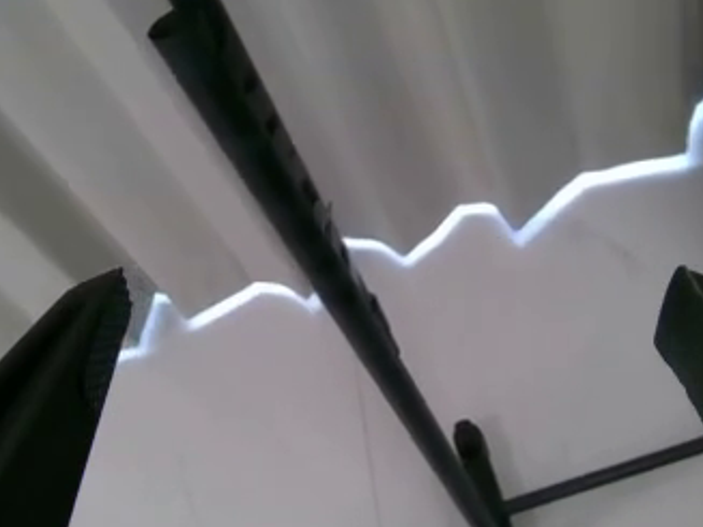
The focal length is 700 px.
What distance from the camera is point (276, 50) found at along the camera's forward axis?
2.648 ft

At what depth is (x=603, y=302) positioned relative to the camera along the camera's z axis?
37.95 inches

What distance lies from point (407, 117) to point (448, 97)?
0.057 meters

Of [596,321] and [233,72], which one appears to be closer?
[233,72]

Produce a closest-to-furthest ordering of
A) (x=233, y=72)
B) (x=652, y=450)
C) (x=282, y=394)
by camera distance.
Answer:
1. (x=233, y=72)
2. (x=652, y=450)
3. (x=282, y=394)

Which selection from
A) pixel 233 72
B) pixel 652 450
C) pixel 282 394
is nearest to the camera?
pixel 233 72

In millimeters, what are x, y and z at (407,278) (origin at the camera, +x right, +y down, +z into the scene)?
(85, 24, 1083)

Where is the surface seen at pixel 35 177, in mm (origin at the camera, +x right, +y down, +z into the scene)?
(-398, -108, 880)

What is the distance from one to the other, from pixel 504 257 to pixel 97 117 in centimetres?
59.0

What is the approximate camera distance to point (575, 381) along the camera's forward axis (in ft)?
2.970

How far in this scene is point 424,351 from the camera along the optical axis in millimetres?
1005

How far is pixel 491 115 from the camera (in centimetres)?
88.1

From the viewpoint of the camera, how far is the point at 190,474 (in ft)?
3.290

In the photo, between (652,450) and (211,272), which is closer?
(652,450)

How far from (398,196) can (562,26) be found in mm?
308

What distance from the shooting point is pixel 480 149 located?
92.0 centimetres

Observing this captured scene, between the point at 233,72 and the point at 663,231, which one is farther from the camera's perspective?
the point at 663,231

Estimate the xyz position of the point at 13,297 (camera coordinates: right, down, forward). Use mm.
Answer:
(-503, 51, 1030)

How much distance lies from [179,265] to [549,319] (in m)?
0.550

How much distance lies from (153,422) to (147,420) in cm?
1.3

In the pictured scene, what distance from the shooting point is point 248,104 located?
0.305 metres

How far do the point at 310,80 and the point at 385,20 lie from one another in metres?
0.111

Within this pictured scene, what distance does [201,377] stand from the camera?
109.9cm
